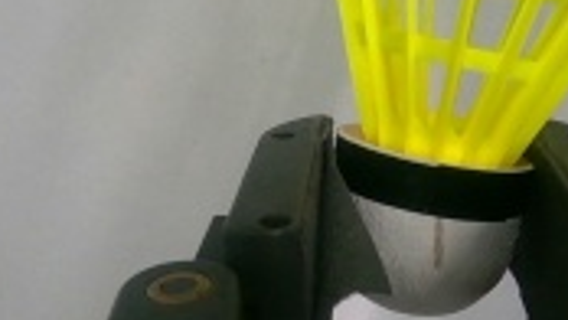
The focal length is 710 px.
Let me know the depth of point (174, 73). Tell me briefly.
It's 18.1 cm away.
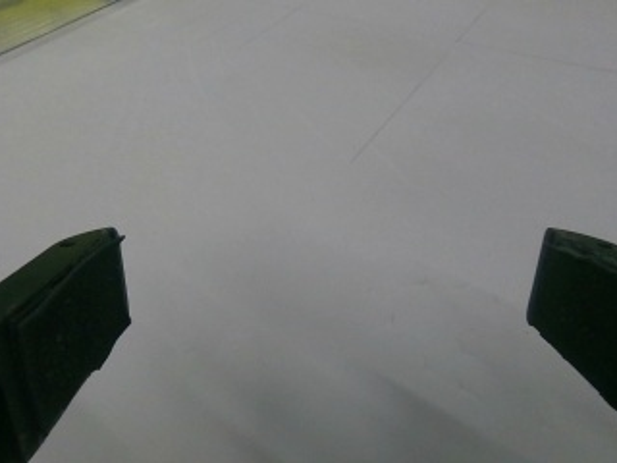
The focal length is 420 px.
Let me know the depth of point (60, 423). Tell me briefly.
It's 11.9 cm away.
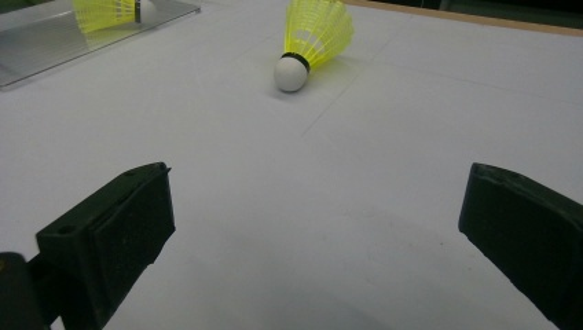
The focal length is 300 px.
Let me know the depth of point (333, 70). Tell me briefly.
It's 27.3 cm away.
